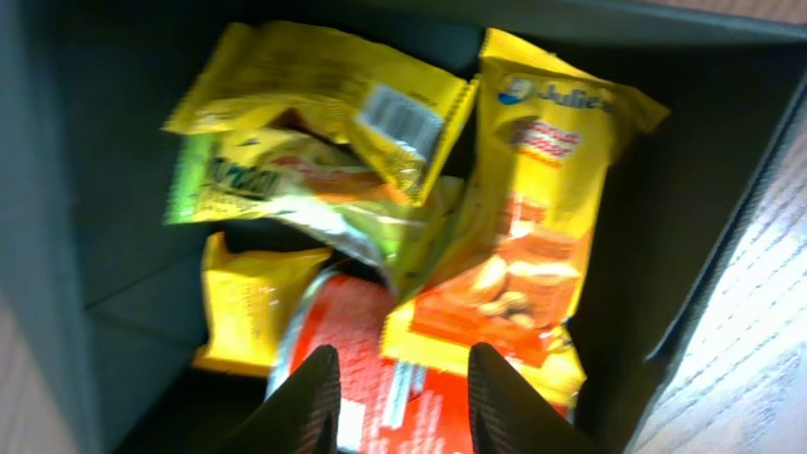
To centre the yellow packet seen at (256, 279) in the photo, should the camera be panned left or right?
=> Left.
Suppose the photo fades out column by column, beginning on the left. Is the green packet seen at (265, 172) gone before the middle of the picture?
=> Yes.
